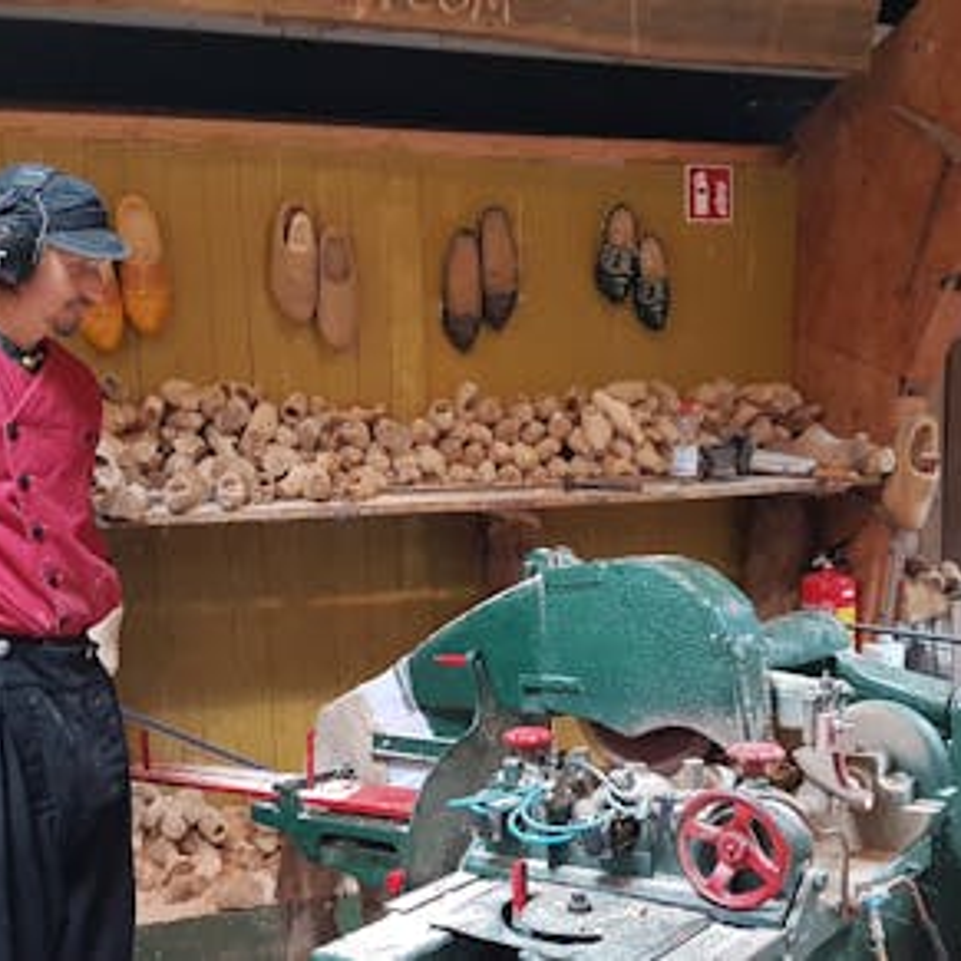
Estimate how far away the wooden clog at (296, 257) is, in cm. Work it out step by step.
Endpoints: (296, 203), (293, 324)
Actual span ≈ 28.8 cm
Span in the image = √((296 - 293)² + (324 - 203)²) = 121 px
Focal length ≈ 1370 px
Depth = focal length × actual span / span in the image = 1370 × 28.8 / 121 = 326.1 cm
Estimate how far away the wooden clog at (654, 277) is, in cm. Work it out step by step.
Endpoints: (655, 235), (649, 330)
Actual span ≈ 25.3 cm
Span in the image = √((655 - 649)² + (330 - 235)²) = 95 px
Depth = focal length × actual span / span in the image = 1370 × 25.3 / 95 = 364.9 cm
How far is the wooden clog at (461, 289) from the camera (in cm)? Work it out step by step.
Endpoints: (462, 226), (462, 353)
Actual span ≈ 31.9 cm
Span in the image = 353 - 226 = 127 px
Depth = focal length × actual span / span in the image = 1370 × 31.9 / 127 = 344.1 cm
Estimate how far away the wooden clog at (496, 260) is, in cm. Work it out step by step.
Endpoints: (494, 204), (500, 330)
Actual span ≈ 32.1 cm
Span in the image = √((500 - 494)² + (330 - 204)²) = 126 px
Depth = focal length × actual span / span in the image = 1370 × 32.1 / 126 = 349.0 cm
